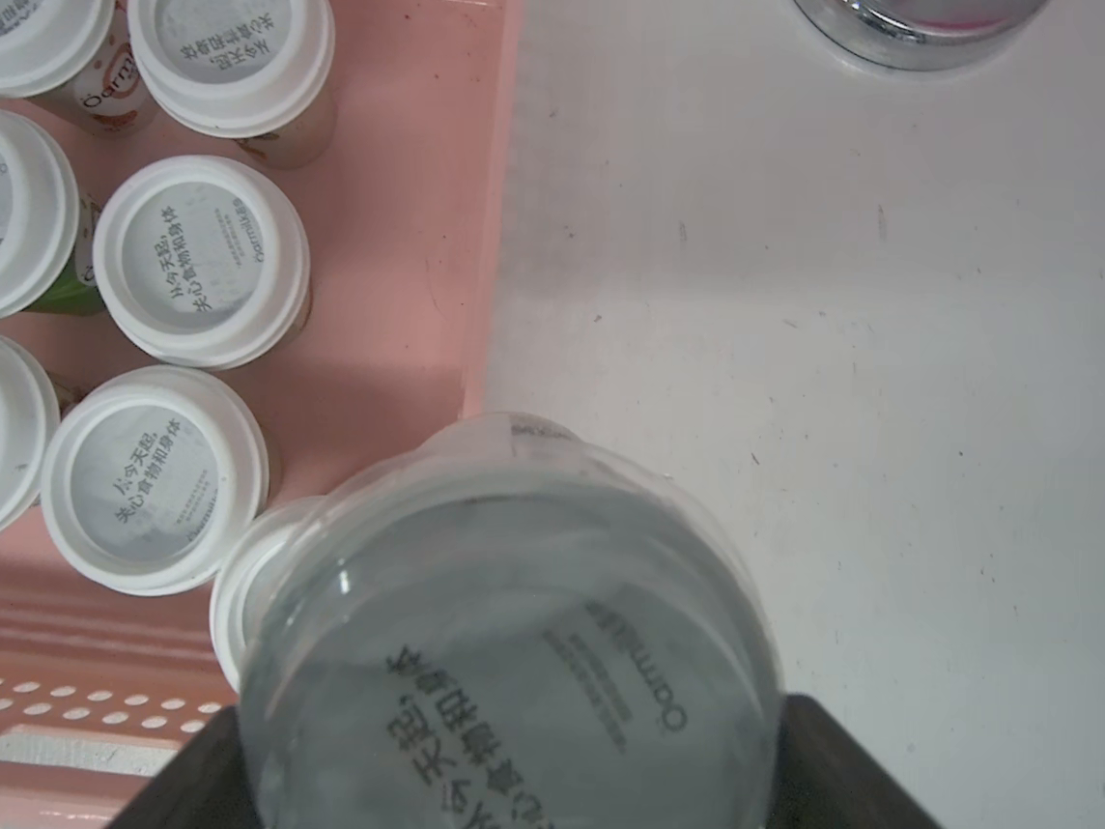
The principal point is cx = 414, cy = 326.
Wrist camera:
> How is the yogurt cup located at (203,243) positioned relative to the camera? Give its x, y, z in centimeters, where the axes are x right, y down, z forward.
-9.7, -3.7, 23.5
